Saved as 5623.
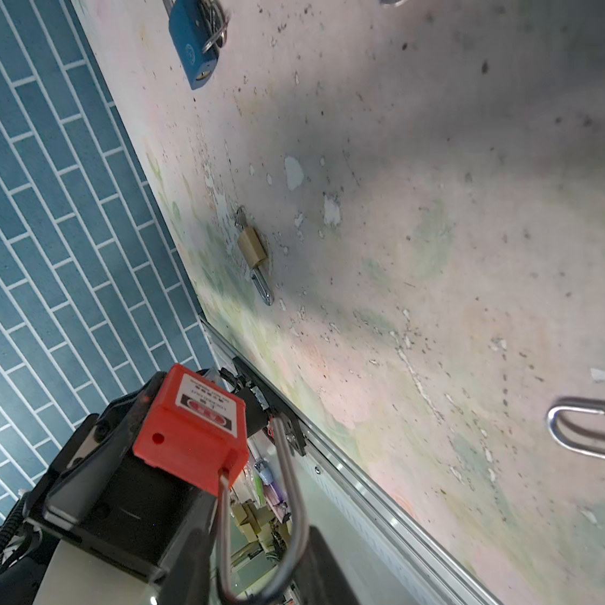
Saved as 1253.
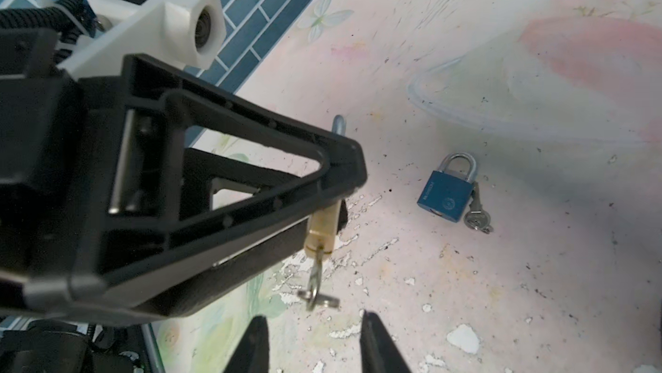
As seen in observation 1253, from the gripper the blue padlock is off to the right.
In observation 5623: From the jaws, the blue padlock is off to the left as seen in the photo.
